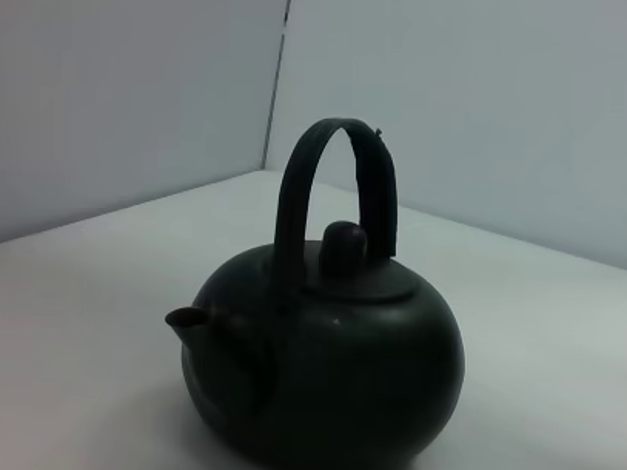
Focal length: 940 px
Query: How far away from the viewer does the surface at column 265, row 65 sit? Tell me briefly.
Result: About 90.9 cm from the camera.
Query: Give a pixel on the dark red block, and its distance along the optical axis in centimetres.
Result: I can't find the dark red block in this picture.
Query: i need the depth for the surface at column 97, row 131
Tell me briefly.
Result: Its depth is about 71.2 cm.
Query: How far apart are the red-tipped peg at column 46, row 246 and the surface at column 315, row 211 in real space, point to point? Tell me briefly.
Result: This photo doesn't show any red-tipped peg.
